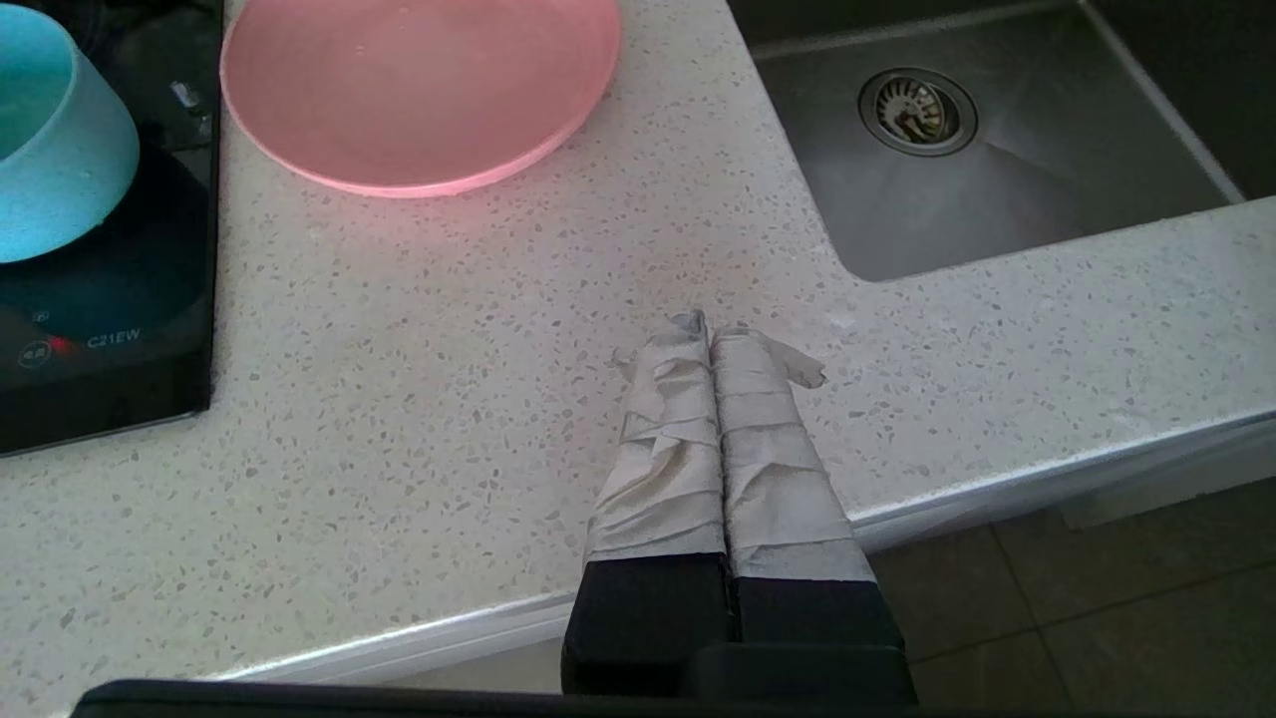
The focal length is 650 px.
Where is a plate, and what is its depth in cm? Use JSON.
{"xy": [420, 89], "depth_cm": 34.5}
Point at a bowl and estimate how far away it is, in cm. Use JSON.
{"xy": [54, 151], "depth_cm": 27.1}
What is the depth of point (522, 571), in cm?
24.9
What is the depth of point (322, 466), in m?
0.26
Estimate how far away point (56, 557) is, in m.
0.25
